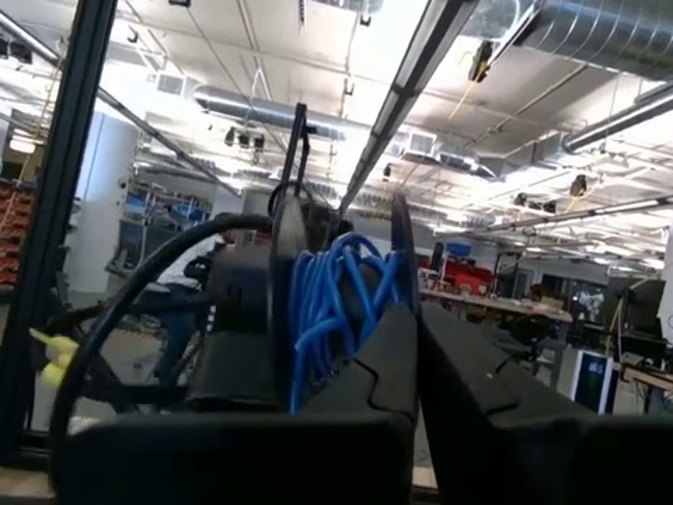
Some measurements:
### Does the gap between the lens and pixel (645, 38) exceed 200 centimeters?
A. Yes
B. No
A

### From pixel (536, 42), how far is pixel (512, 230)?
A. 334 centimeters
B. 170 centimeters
A

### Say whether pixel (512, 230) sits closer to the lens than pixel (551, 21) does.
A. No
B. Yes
A

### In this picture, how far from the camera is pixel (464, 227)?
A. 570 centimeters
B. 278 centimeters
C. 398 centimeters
A

